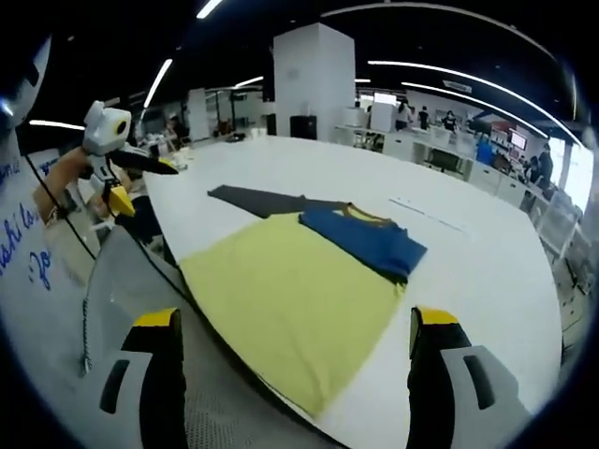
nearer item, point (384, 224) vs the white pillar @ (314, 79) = point (384, 224)
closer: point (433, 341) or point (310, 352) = point (433, 341)
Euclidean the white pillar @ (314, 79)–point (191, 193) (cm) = 277.7
